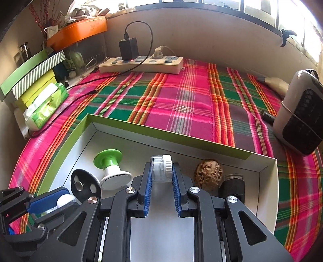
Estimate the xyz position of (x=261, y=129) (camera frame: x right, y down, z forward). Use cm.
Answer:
(16.9, -1.0, 15.8)

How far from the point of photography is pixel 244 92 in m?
0.23

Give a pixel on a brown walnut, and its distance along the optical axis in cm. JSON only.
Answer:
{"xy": [209, 174], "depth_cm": 9.9}

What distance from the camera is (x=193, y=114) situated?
183mm

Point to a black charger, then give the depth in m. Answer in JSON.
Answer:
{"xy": [141, 64], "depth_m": 0.281}

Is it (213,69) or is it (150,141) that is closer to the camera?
(150,141)

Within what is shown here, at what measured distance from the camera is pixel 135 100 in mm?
213

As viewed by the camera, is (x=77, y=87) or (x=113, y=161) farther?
(x=77, y=87)

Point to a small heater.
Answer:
(303, 112)

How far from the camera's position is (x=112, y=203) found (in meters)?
0.06

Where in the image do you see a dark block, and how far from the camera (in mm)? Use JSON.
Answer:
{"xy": [232, 186], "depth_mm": 94}

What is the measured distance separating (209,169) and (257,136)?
0.12 metres

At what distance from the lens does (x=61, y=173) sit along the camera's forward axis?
0.12 meters

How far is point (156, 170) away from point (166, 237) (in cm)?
6.8

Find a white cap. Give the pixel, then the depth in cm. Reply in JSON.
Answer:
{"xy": [161, 168], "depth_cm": 10.7}

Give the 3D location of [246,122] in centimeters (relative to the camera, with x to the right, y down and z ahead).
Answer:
(14.3, -2.1, 16.9)

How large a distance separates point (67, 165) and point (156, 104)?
165mm

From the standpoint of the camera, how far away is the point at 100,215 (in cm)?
6.1

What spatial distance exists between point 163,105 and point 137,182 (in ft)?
0.46

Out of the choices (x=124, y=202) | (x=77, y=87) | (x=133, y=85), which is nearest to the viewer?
(x=124, y=202)

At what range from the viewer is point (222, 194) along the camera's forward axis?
0.10 m

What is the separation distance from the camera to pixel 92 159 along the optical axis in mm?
144
